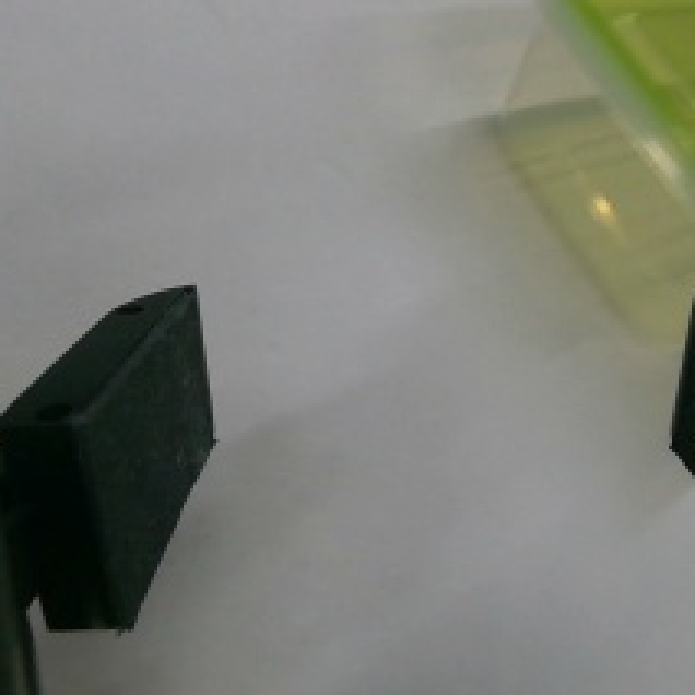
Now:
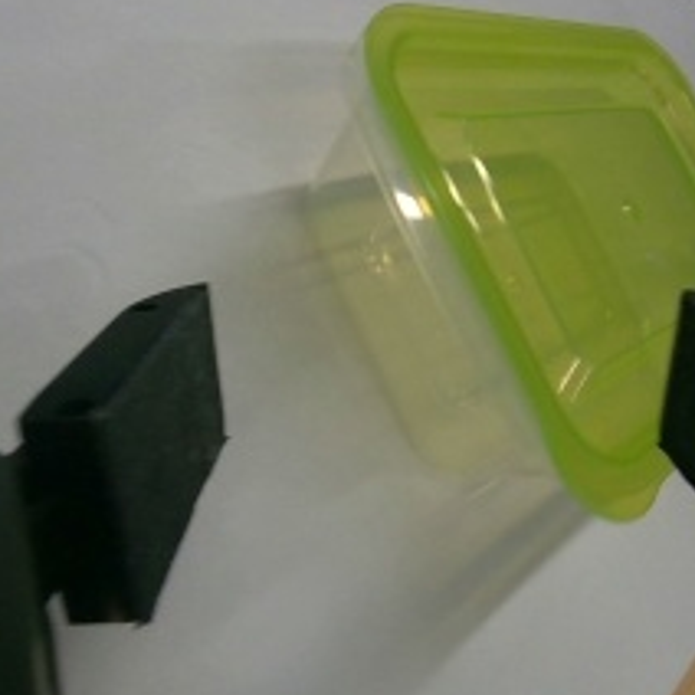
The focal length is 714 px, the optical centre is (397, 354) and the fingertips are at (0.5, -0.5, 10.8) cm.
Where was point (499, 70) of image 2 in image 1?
out of view
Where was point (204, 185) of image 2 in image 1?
[413, 117]
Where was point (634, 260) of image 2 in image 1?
out of view
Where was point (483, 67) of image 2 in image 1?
out of view
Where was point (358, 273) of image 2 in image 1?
[554, 180]
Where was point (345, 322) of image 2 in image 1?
[547, 219]
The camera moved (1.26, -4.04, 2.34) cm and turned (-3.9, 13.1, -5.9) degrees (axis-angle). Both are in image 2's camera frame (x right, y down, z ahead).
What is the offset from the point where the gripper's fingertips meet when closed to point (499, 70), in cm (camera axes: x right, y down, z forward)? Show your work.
Match in image 1: out of view, so can't triangulate
Depth ≈ 17.5 cm
Right of the camera = (x - centre x) · depth / focal length = (499 - 397) · 17.5 / 714 = 2.5 cm
Down from the camera = (y - centre y) · depth / focal length = (70 - 354) · 17.5 / 714 = -7.0 cm
From the fingertips = (right, down, depth) - fingertips = (2.5, -7.0, 17.5) - (0.5, -0.5, 10.8) = (2.0, -6.5, 6.7) cm
Between the fingers? no
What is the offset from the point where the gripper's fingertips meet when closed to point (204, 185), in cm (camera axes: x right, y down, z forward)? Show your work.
Match in image 1: (413, 117)
Lens distortion: small
With the camera's turn undone = (413, 117) rotated by (3.9, -13.1, 5.9) degrees = (274, 51)
Parallax in y = 51 - 185 = -134 px
Pixels from centre = 51 - 354 = -303 px
Depth = (focal length · move down - pixels from centre · move ahead) / parallax = (714 · (-4.04) - (-303) · 2.34) / (-134) = (-2884.56 - (-709.02)) / (-134) = -2175.54 / (-134) = 16.2 cm
Right of the camera = (x - centre x) · depth / focal length = (204 - 397) · 16.2 / 714 = -4.4 cm
Down from the camera = (y - centre y) · depth / focal length = (185 - 354) · 16.2 / 714 = -3.8 cm
From the fingertips = (right, down, depth) - fingertips = (-4.4, -3.8, 16.2) - (0.5, -0.5, 10.8) = (-4.9, -3.3, 5.4) cm
Between the fingers? no
